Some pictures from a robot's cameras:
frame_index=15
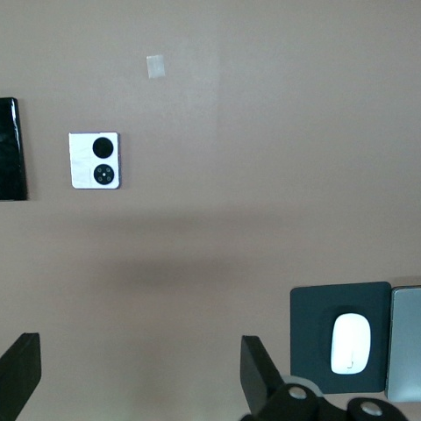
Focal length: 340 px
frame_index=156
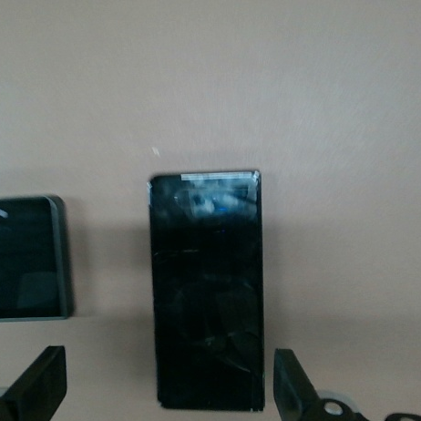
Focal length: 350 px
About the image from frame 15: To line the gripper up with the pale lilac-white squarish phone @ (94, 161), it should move 0.095 meters left and 0.112 meters up.
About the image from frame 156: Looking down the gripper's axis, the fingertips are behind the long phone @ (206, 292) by 0.061 meters.
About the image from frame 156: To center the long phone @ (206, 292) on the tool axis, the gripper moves 0.018 meters right and 0.013 meters up.
